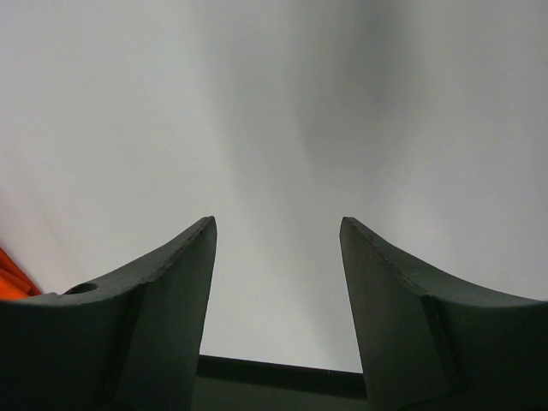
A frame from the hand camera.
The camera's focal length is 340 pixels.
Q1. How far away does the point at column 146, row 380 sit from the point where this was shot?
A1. roughly 0.073 m

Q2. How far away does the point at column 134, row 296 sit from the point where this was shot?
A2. roughly 0.068 m

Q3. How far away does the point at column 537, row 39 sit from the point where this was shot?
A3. roughly 0.168 m

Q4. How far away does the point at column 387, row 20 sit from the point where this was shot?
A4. roughly 0.190 m

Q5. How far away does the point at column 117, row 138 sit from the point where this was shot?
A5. roughly 0.297 m

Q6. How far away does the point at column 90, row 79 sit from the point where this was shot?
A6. roughly 0.287 m

